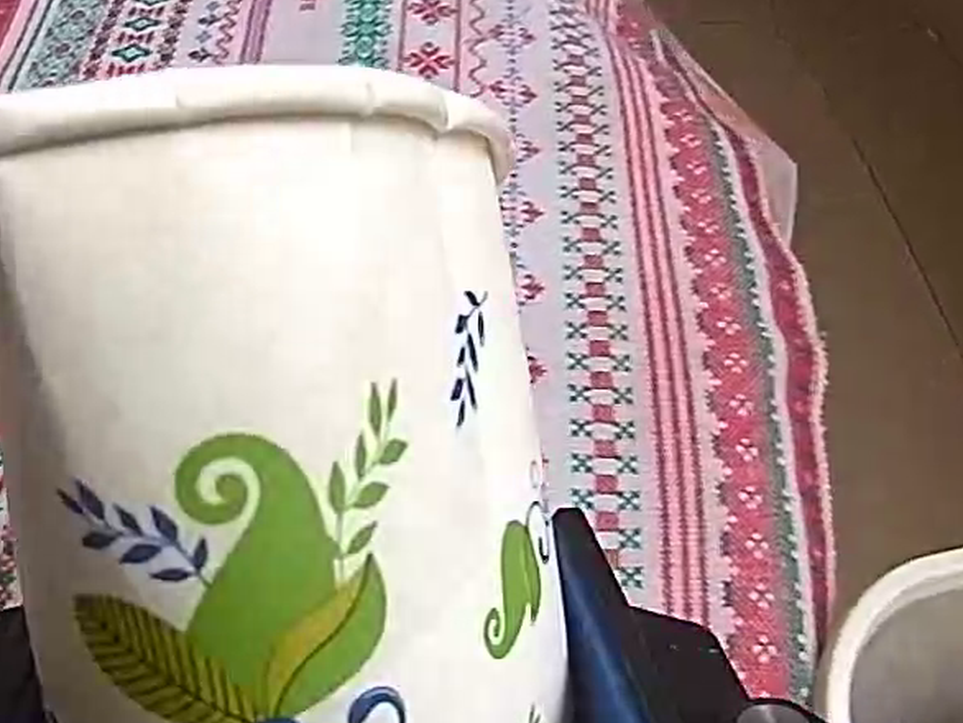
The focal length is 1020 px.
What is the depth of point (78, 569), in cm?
7.9
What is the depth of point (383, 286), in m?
0.082
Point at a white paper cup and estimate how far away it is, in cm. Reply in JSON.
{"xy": [263, 388], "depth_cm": 7.7}
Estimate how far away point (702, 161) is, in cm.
35.3
